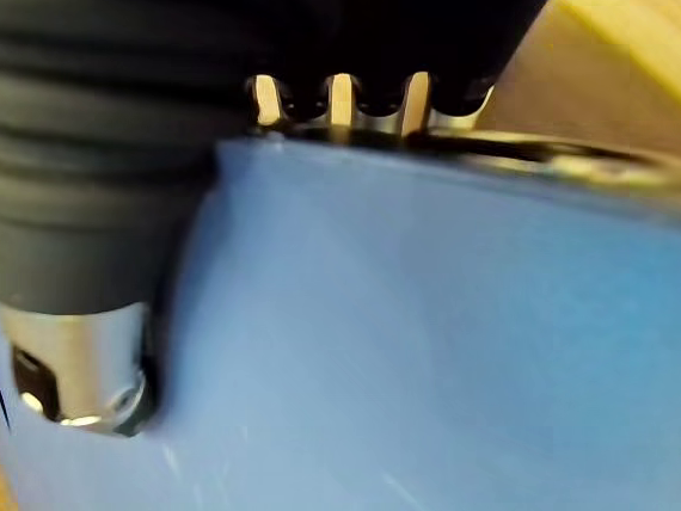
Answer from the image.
Prompt: The surface at (102, 374) from the surface at (263, 188), distance? A rough figure will do.
Response: I get 6 cm.

Prompt: How far back from the lens is the surface at (154, 182)? A rough figure will do.
Response: 6 cm or so.

Prompt: Not the pixel distance, the real one: how far is the surface at (571, 155) from the surface at (306, 274)? A rough figure will do.
Response: Looks like 5 cm.

Prompt: At what distance from the camera does the surface at (306, 274) appear? A rough figure will do.
Response: 7 cm or so.

Prompt: How far back from the lens is the surface at (263, 188)? A rough figure will do.
Response: Estimated at 7 cm.

